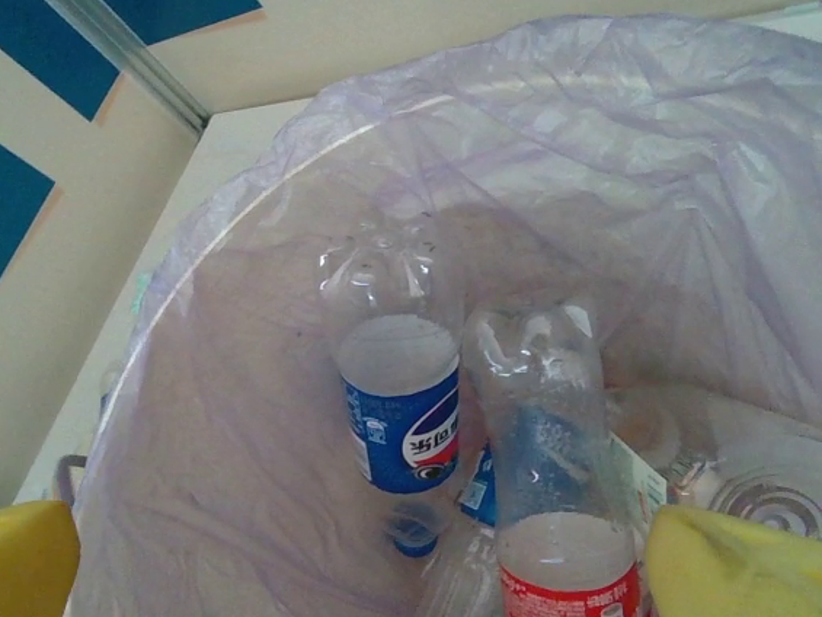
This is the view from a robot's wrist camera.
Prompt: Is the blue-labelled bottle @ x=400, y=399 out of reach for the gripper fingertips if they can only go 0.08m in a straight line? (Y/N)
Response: Y

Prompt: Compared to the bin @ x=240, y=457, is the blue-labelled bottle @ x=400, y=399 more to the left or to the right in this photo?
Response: right

